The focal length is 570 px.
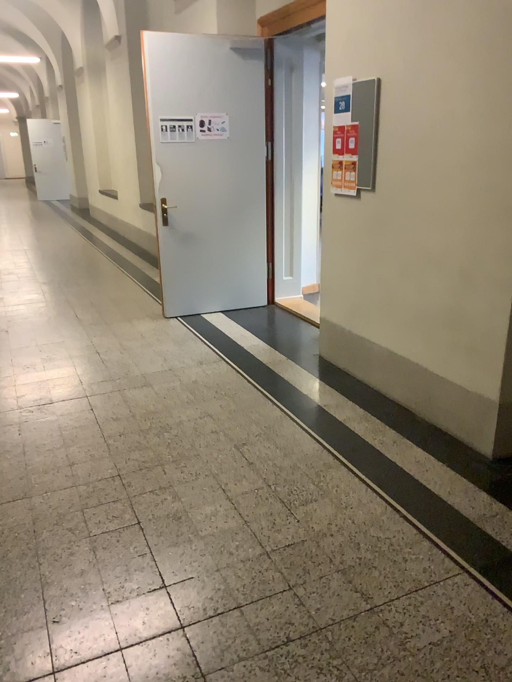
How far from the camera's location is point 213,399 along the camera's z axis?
3498 millimetres

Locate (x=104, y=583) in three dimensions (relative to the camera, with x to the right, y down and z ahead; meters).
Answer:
(-0.54, 0.89, 2.02)

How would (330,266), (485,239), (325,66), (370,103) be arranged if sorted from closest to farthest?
(485,239) → (370,103) → (325,66) → (330,266)

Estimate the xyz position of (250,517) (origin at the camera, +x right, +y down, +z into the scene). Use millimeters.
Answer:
(-18, 770, 2373)

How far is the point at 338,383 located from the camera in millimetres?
3729

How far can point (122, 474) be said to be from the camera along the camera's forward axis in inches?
106

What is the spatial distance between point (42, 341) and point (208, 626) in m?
3.23

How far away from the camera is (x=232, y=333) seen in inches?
185

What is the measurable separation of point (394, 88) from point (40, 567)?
2.84m

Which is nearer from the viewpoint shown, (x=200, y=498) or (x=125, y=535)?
(x=125, y=535)

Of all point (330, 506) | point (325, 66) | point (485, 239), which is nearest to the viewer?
point (330, 506)

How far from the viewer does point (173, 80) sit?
183 inches

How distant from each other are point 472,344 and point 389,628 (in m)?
1.46

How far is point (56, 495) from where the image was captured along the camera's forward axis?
2547 millimetres

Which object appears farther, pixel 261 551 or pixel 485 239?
pixel 485 239

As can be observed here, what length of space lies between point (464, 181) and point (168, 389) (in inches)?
83.7

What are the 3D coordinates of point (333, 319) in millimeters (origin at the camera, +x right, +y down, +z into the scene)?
(558, -98, 4023)

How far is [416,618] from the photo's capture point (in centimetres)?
185

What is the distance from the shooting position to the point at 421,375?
10.5 ft

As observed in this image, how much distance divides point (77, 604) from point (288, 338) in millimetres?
2927

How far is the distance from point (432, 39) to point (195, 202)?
8.69ft

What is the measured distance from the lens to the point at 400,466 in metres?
2.72
